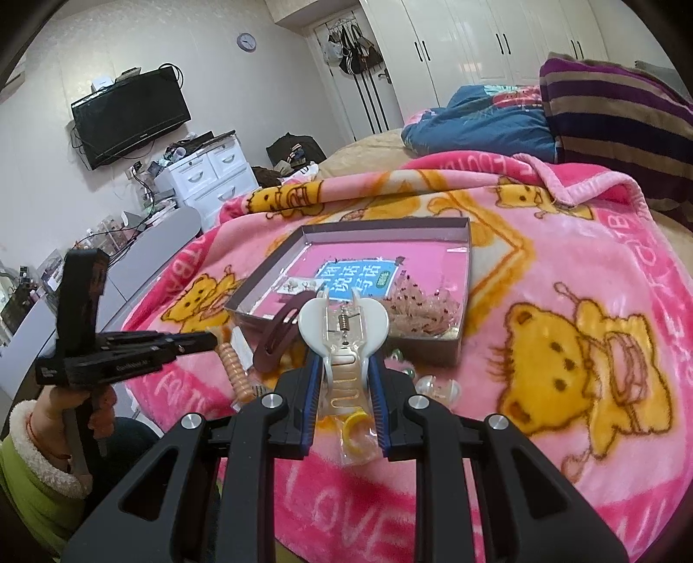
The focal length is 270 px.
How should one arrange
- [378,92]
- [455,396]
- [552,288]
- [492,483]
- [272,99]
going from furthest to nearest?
[378,92] > [272,99] > [552,288] > [455,396] > [492,483]

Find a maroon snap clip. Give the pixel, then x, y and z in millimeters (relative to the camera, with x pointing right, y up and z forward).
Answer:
[277, 338], at (-72, -56, 274)

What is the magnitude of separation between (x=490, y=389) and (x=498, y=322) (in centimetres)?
8.2

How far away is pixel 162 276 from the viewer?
0.516m

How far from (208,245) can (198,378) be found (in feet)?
1.162

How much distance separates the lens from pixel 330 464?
19.0 centimetres

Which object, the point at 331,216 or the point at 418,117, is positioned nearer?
the point at 331,216

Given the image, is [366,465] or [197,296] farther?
[197,296]

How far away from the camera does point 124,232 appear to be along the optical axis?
41.85 inches

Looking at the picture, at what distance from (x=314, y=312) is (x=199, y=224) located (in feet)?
4.674

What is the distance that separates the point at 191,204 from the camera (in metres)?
1.263

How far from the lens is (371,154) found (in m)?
1.066

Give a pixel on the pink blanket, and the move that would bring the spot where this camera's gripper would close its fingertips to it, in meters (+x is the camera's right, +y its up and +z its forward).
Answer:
(563, 269), offset (0.279, 0.058, 0.127)

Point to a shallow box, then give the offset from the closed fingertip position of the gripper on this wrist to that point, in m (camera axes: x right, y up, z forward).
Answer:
(259, 290), offset (-0.137, 0.029, 0.279)

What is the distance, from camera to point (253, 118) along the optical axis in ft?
6.331

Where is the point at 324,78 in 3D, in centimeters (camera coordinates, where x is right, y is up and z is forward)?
(-27.2, 268.0, 266.2)

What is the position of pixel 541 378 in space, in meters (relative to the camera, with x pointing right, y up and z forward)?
(0.174, -0.082, 0.178)

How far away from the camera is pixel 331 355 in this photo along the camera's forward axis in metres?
0.111

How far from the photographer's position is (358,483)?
0.557 feet

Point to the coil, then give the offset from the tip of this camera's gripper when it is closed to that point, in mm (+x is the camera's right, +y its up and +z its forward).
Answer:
(234, 368), offset (-106, -42, 99)

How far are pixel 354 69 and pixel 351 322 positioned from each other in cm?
344.0
